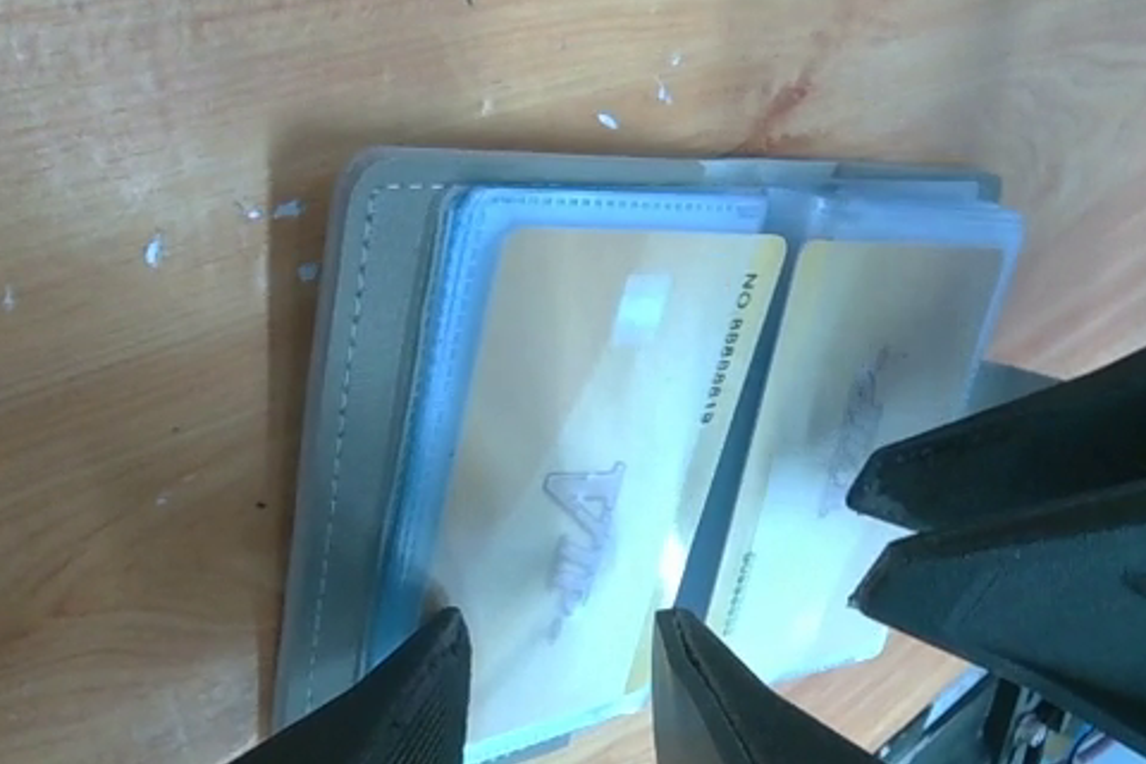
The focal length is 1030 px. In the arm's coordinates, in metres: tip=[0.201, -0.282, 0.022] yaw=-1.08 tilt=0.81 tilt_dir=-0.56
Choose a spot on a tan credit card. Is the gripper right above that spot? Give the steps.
Tan credit card: at (605, 380)
Where the gripper would land: (517, 597)
Offset right in the picture ≈ 0.013 m
Offset up in the picture ≈ 0.033 m
Picture right, in the arm's axes = (cos(yaw), sin(yaw)) = (cos(-1.08), sin(-1.08)) = (0.471, -0.882)
Picture up, in the arm's axes = (-sin(yaw), cos(yaw)) = (0.882, 0.471)
Move = offset right * picture right + offset up * picture up = 0.013 * (0.471, -0.882) + 0.033 * (0.882, 0.471) = (0.035, 0.004) m
New position = tip + move = (0.201, -0.282) + (0.035, 0.004) = (0.236, -0.278) m
Distance to move = sqrt(0.035^2 + 0.004^2) = 0.035 m
Lined up (within 0.02 m)? 0.035 >= 0.02, so no
